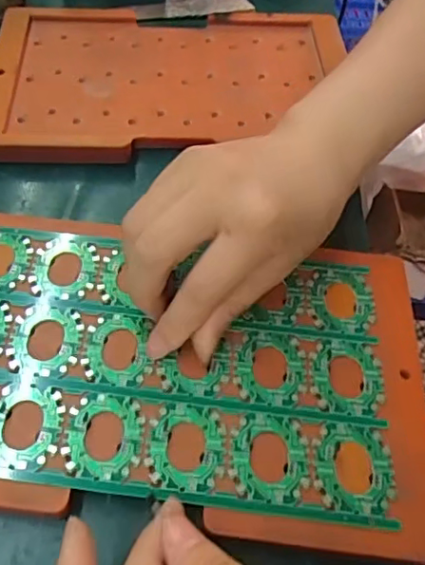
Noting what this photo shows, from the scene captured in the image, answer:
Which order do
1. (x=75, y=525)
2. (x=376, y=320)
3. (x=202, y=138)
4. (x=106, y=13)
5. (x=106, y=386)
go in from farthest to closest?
(x=106, y=13) > (x=202, y=138) > (x=376, y=320) > (x=106, y=386) > (x=75, y=525)

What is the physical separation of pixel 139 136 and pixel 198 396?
0.165 meters

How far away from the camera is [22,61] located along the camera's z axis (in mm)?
361

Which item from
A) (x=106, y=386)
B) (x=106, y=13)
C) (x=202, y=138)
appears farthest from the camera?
(x=106, y=13)

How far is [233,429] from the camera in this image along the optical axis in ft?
0.816

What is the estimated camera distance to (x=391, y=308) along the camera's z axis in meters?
0.287

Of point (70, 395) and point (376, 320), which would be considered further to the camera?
point (376, 320)

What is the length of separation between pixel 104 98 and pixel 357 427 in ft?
0.797

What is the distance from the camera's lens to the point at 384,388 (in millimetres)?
266

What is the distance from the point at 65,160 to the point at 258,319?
15.1 cm

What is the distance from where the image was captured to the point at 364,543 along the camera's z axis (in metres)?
0.232

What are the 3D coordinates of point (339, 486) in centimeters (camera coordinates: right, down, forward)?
(5.0, 8.1, 24.1)

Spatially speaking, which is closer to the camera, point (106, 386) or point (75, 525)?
point (75, 525)

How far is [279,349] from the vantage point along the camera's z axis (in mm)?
270

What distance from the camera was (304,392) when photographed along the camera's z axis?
260mm

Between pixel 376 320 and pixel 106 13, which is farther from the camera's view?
pixel 106 13

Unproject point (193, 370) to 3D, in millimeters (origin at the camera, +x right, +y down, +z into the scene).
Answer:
(-9, 39, 260)

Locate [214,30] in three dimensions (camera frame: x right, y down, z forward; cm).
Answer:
(0.2, -18.1, 39.7)

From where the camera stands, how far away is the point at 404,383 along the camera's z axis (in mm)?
268

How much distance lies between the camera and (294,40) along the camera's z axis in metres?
0.402

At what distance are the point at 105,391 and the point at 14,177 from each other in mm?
154

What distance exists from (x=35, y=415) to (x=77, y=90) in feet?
0.692

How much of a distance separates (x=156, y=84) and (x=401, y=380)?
0.232 meters
